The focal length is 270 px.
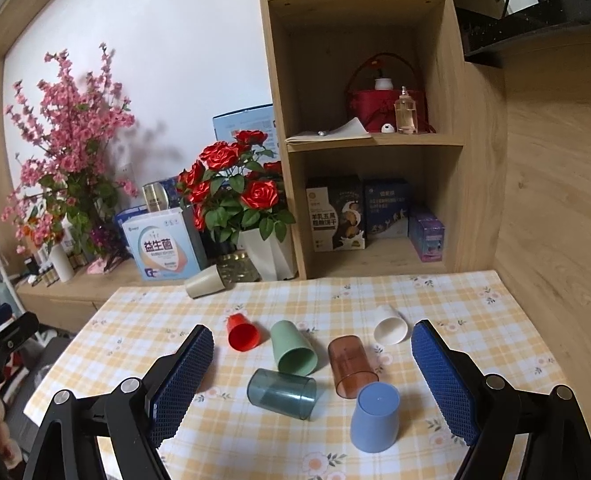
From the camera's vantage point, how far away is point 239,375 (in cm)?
46.5

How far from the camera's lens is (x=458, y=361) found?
0.077m

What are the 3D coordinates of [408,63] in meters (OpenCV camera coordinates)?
(0.341, -0.560, 0.677)

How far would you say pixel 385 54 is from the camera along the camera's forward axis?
2.234 feet

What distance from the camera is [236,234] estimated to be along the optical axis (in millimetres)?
656

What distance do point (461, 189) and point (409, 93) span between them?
0.320 metres

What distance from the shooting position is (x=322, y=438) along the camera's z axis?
32.6 cm

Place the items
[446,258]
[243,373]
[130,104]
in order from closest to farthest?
[243,373] < [446,258] < [130,104]

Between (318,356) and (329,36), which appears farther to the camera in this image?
(329,36)

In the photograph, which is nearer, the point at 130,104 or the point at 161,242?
the point at 161,242

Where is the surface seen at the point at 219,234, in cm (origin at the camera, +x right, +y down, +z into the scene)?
(-20.1, -1.7, 70.2)

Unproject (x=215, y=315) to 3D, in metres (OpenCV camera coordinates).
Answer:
(-0.200, 0.187, 0.647)

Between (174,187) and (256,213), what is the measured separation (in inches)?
16.98

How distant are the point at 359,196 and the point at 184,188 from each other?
0.529 meters

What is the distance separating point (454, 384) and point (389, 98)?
781 mm

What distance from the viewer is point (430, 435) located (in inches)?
11.35

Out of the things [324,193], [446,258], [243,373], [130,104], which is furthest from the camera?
[130,104]

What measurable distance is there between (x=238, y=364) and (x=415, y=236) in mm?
667

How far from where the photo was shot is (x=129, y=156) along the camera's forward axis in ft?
3.435

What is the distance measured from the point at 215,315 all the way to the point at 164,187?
0.520 m

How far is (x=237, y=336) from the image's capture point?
0.527 metres

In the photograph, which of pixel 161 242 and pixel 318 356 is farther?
pixel 161 242

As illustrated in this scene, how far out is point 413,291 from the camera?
61.9 centimetres
